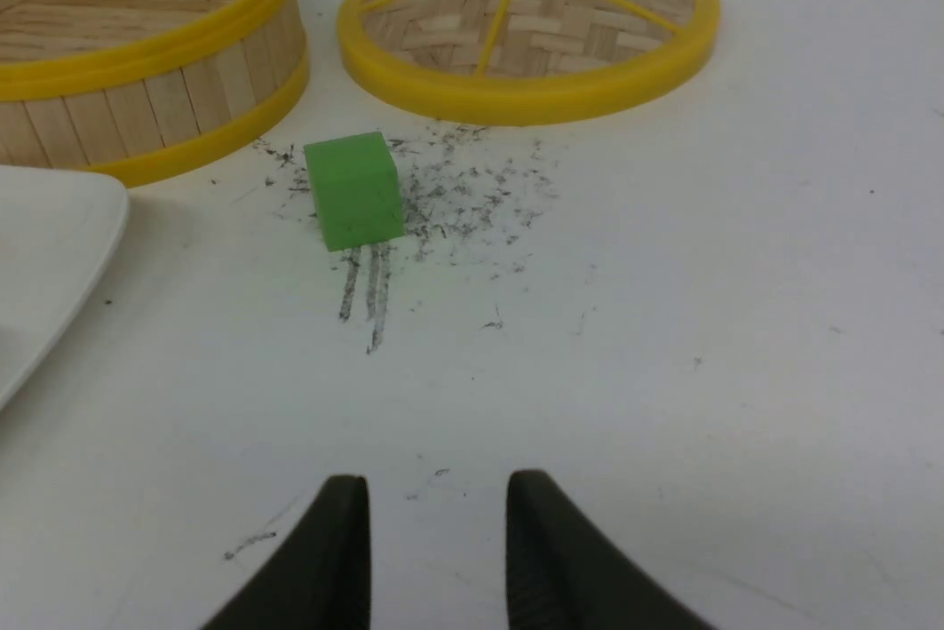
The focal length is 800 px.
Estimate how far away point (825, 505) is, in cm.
24.1
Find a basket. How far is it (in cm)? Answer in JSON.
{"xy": [115, 82], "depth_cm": 36.4}
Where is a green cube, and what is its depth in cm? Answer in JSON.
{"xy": [352, 171], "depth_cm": 33.4}
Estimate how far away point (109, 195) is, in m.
0.35
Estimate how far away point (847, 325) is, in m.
0.29
